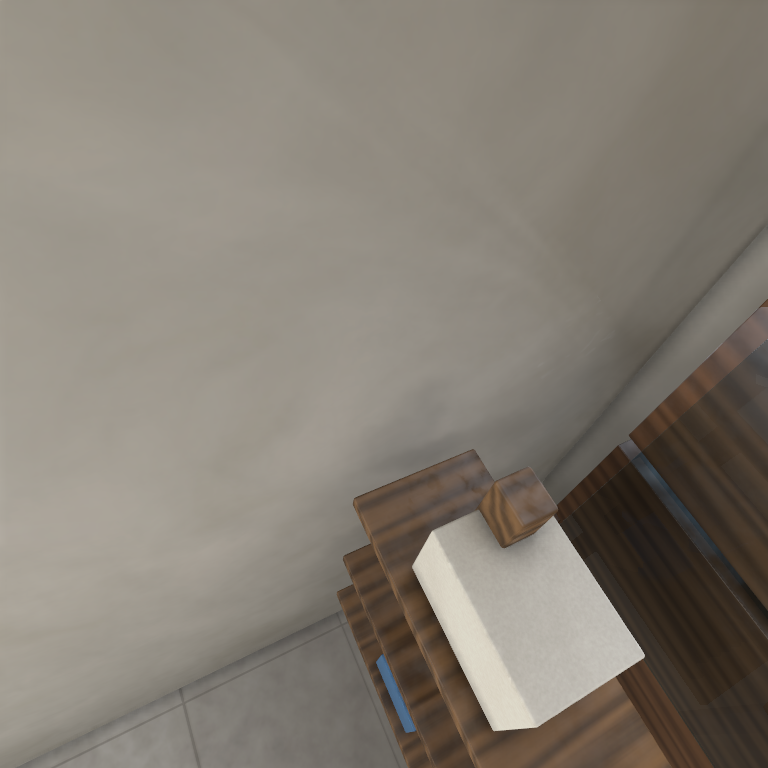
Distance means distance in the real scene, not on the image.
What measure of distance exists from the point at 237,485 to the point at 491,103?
0.627m

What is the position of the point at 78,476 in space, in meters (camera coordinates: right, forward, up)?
(-0.356, 0.621, -0.108)

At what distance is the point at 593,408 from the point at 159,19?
131.4cm

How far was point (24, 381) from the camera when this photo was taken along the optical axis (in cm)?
47.3

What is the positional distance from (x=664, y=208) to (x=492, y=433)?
1.932 feet

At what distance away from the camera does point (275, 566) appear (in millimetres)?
1247

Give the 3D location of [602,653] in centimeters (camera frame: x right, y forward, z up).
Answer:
(28.0, 68.4, -34.6)

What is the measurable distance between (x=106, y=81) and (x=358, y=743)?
6.892 ft

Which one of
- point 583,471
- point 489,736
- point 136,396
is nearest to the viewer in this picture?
point 136,396

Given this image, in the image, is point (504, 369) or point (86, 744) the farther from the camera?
point (86, 744)

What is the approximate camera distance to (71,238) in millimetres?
387

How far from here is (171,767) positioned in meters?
1.759

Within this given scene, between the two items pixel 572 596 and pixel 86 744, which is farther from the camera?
pixel 86 744

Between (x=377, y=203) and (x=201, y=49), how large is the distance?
0.200m

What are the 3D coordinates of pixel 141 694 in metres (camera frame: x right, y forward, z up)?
(-0.768, 1.689, -0.983)

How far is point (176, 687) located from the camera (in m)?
1.849

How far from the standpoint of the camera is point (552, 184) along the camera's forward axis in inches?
23.06

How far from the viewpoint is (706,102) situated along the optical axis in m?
0.593

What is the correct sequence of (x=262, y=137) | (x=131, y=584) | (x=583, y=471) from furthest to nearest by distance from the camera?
(x=583, y=471) → (x=131, y=584) → (x=262, y=137)

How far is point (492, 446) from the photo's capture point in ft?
4.144

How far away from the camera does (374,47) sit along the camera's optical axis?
14.80 inches

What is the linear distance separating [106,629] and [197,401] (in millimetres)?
747

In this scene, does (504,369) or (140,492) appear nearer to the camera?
(140,492)
